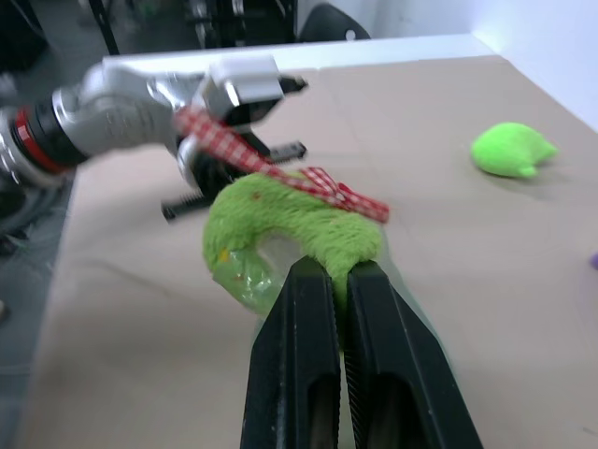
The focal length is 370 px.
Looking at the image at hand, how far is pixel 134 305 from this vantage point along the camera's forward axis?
350mm

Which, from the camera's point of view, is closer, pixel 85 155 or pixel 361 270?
pixel 361 270

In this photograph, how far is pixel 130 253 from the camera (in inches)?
15.28

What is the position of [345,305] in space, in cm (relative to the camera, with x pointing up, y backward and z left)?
(-1.7, -7.9, -1.1)

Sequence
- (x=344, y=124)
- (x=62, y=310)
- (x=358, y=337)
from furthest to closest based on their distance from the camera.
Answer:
1. (x=344, y=124)
2. (x=62, y=310)
3. (x=358, y=337)

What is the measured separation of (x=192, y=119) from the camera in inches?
9.05

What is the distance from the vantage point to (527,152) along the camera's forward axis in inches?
18.43

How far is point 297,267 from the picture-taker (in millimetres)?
83

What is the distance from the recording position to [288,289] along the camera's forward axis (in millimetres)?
75

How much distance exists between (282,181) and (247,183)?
0.039 feet

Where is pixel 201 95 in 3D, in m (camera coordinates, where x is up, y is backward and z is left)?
(0.086, -0.247, 0.063)

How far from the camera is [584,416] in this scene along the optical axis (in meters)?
0.297

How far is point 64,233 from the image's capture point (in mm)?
405

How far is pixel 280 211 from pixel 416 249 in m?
0.325

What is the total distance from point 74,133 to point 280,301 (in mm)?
281

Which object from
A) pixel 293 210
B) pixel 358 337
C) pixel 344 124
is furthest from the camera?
pixel 344 124

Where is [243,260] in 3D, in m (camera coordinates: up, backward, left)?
(-0.011, -0.116, 0.016)

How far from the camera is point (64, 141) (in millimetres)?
285

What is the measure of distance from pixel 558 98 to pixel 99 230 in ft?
2.372

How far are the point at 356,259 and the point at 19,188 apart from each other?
32.6 cm

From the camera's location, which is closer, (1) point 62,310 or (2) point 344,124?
(1) point 62,310

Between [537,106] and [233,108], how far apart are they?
0.585 m

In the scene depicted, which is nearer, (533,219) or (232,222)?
(232,222)
